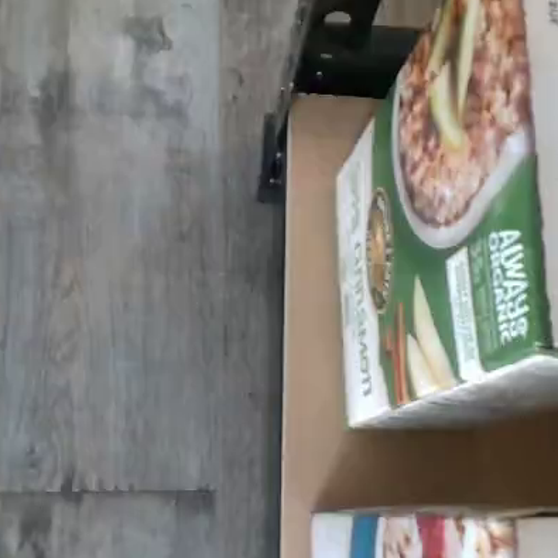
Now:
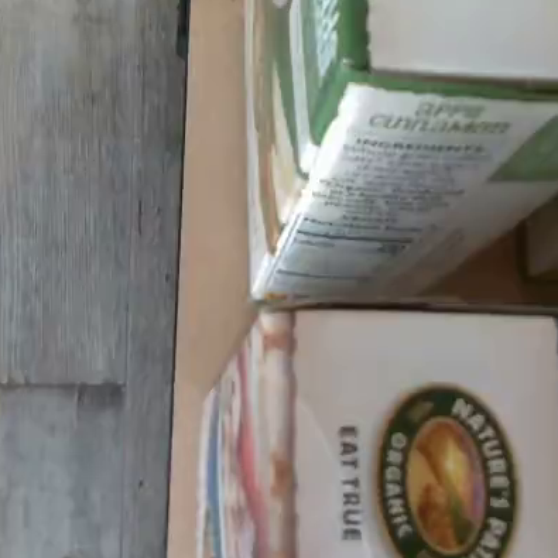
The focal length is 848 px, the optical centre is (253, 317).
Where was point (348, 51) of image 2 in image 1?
[538, 336]
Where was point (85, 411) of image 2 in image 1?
[181, 515]
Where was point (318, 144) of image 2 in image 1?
[487, 371]
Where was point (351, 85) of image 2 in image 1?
[538, 355]
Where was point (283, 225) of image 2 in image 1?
[417, 398]
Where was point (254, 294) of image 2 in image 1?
[353, 424]
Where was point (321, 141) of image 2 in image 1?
[491, 371]
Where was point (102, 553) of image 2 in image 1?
out of view
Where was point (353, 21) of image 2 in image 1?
[541, 315]
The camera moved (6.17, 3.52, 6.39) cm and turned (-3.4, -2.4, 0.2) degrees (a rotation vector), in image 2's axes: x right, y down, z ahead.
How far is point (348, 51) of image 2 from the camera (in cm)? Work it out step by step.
In image 1: (538, 336)
Lens distortion: small
Without the rotation = (538, 336) rotated by (3.4, 2.4, -0.2) degrees = (578, 284)
Parallax in y = 284 - 51 = 233 px
Pixels from centre = 284 - 317 = -33 px
Depth = (focal length * move down - pixels from centre * move ahead) / parallax = (848 * 3.52 - (-33) * 6.39) / 233 = (2984.96 - (-210.87)) / 233 = 3195.83 / 233 = 13.7 cm
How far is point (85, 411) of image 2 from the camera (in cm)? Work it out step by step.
In image 1: (181, 515)
Lens distortion: small
Without the rotation = (181, 515) rotated by (3.4, 2.4, -0.2) degrees = (218, 462)
Parallax in x = 218 - 85 = 133 px
Pixels from centre = 218 - 253 = -35 px
Depth = (focal length * move right - pixels from centre * move ahead) / parallax = (848 * 6.17 - (-35) * 6.39) / 133 = (5232.16 - (-223.65)) / 133 = 5455.81 / 133 = 41.0 cm
